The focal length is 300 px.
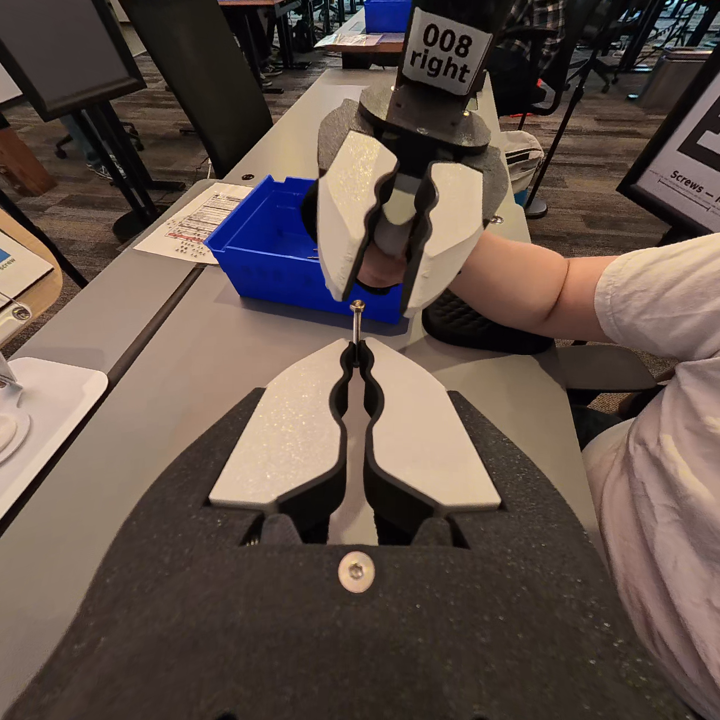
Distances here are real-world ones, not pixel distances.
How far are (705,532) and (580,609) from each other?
0.333m

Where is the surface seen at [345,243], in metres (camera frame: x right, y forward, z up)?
(-0.005, 0.111, 0.043)

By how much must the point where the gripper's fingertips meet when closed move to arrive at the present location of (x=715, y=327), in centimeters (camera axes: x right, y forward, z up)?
(30.5, 11.4, 2.0)

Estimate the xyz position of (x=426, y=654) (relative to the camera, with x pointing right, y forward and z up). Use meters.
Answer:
(0.009, 0.041, -0.040)

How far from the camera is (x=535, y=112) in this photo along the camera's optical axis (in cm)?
175.5

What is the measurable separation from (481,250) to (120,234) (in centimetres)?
214.8

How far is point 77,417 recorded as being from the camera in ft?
1.208

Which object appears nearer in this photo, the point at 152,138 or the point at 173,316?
the point at 173,316

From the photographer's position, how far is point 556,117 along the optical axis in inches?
109.30

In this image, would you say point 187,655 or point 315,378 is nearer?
point 187,655

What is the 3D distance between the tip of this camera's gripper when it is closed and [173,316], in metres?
0.441

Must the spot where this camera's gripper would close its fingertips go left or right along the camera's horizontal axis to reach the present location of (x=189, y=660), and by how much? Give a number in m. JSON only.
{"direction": "left", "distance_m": 0.022}

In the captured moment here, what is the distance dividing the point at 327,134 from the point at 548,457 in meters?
0.369

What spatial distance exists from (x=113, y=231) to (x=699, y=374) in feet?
7.833

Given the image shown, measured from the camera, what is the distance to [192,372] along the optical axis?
0.409 meters

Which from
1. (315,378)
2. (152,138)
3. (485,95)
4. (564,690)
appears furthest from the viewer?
(152,138)

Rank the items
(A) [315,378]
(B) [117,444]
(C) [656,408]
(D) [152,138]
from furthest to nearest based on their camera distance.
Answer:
(D) [152,138] > (B) [117,444] > (C) [656,408] > (A) [315,378]

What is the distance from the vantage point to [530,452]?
13.44 inches

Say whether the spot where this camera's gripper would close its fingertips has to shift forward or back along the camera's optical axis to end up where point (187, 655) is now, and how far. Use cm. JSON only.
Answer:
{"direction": "back", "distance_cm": 10.4}

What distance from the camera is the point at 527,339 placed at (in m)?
0.418

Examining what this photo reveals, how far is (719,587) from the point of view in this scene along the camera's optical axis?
243 mm

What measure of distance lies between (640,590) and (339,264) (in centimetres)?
44.4

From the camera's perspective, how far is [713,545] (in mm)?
243

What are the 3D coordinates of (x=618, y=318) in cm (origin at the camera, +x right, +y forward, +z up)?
(26.7, 31.2, 4.3)

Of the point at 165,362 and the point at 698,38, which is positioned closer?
the point at 165,362

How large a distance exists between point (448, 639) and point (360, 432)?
319 mm

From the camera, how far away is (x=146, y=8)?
80.6cm
